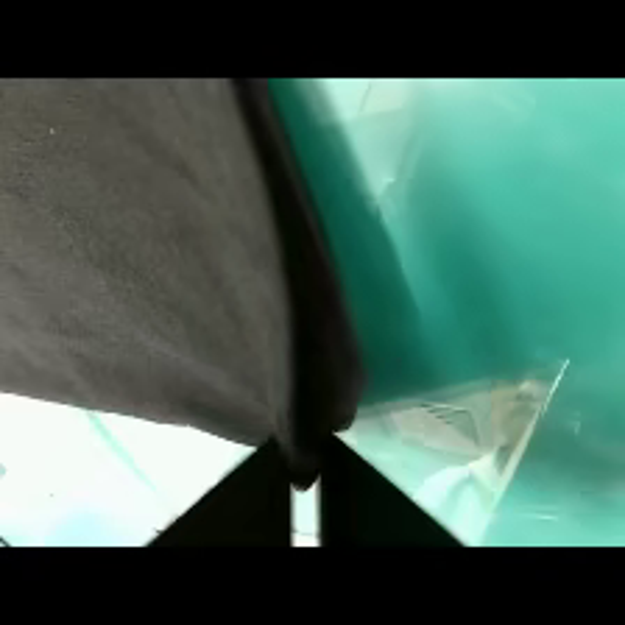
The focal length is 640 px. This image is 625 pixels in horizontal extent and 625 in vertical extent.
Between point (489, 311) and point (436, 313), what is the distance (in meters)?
0.011

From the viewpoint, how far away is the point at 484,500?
16.7 cm

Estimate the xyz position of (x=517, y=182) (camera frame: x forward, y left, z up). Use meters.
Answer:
(0.101, -0.039, 0.026)

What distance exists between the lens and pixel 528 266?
0.110 m

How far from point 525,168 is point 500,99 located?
0.038 feet

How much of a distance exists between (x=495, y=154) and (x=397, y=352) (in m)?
0.053

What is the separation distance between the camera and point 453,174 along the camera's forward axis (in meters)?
0.105

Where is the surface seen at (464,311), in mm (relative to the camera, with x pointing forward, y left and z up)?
(124, -38, 7)

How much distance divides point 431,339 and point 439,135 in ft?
0.150

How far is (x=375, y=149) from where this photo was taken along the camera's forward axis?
4.31 inches

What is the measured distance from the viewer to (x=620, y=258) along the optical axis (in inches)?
4.03

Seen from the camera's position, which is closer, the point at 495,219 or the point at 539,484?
the point at 495,219

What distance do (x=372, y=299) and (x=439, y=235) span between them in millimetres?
24

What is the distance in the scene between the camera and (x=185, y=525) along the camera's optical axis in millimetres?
110

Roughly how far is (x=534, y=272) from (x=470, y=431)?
1.98 inches

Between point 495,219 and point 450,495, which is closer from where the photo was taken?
point 495,219

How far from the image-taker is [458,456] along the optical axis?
158 millimetres

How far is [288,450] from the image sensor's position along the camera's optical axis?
0.485ft

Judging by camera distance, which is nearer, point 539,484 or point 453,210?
point 453,210

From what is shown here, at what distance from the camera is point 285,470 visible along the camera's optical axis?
5.35 inches

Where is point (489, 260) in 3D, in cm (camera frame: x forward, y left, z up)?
(11.3, -3.9, 1.5)
